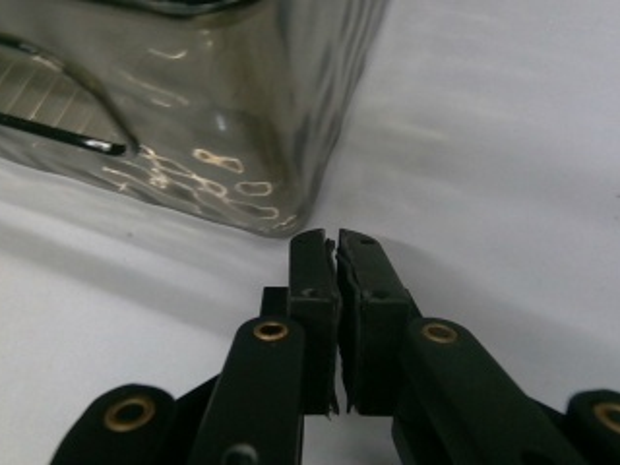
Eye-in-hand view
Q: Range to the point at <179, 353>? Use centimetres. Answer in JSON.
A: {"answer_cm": 10.8}
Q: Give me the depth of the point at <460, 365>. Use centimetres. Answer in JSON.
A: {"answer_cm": 6.2}
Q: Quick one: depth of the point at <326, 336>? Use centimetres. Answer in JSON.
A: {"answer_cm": 7.3}
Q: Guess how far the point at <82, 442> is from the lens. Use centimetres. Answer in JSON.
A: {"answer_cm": 4.9}
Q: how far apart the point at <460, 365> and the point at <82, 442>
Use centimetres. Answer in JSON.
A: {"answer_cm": 5.1}
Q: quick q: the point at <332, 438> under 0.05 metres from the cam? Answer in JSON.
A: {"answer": false}
